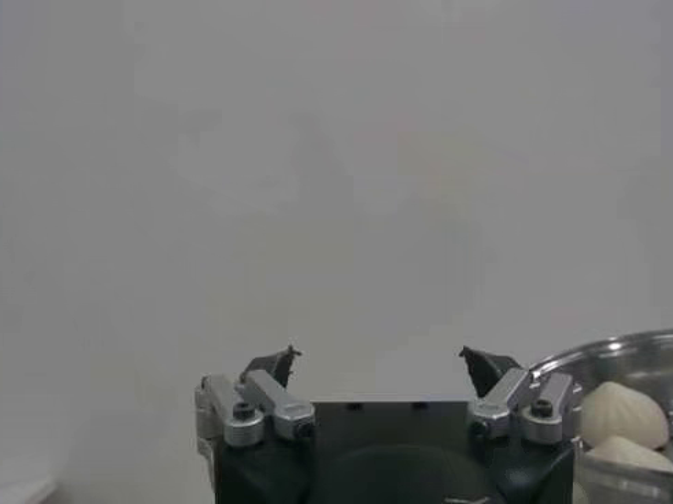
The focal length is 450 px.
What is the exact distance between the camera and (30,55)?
65.2 cm

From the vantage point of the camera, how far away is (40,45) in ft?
2.136

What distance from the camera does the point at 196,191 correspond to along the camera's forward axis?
2.190ft

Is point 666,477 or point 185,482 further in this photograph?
point 185,482

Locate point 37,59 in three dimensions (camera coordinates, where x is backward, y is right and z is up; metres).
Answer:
(-0.653, -0.423, 0.272)

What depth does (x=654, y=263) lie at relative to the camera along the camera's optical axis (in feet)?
2.215

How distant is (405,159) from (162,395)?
20.01 inches

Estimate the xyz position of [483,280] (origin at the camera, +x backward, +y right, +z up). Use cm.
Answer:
(-67.7, 22.4, -4.3)

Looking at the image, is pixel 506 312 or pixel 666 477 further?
pixel 506 312

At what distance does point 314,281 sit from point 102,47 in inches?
17.76

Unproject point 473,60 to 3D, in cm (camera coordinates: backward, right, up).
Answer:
(-65.8, 20.3, 28.3)

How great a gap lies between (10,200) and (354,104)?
1.695 feet

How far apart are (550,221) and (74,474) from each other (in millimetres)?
822

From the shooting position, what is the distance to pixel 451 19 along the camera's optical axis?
0.655 metres

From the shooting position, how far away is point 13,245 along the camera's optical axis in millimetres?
671

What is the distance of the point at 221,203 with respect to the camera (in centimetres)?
66.9

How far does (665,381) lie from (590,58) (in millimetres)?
482

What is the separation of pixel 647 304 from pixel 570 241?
0.527 feet

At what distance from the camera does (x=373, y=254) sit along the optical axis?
0.675 m

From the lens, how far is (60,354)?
2.243 ft
